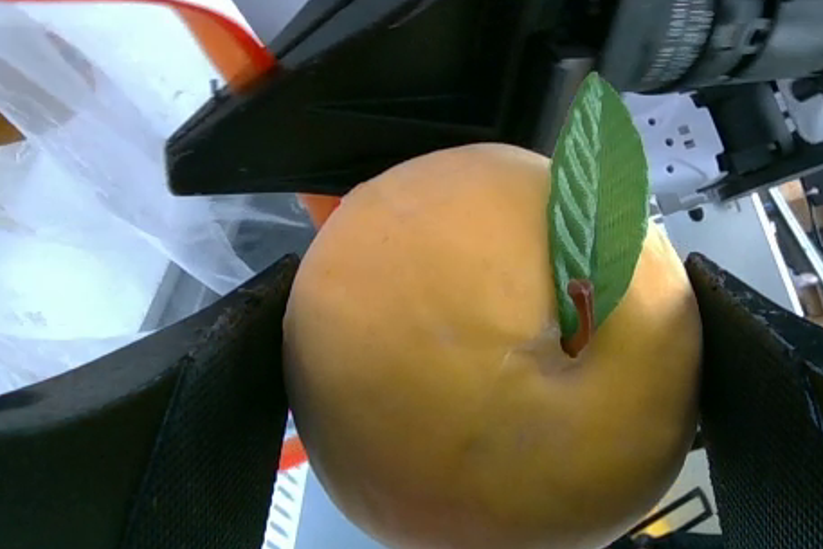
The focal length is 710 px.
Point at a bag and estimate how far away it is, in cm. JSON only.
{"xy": [29, 200], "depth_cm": 33.5}
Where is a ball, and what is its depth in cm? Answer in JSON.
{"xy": [461, 380], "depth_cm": 10.3}
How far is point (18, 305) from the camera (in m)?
0.309
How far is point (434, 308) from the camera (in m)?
0.105
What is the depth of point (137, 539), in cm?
7.8
